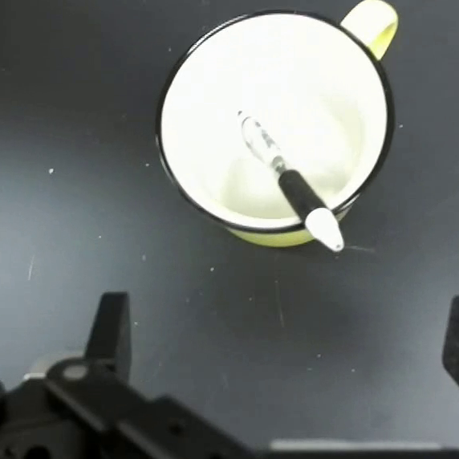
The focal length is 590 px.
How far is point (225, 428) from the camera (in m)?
0.312
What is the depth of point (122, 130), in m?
0.348
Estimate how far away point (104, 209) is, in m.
0.343
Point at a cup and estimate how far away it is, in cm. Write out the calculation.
Location: (283, 66)
Edge pixels: (157, 116), (393, 125)
Apparent size = sqrt((393 - 157)^2 + (125 - 116)^2) = 236 px
True size: about 9.6 cm
Depth = focal length * true size / apparent size = 590 * 9.6 / 236 = 24.0 cm
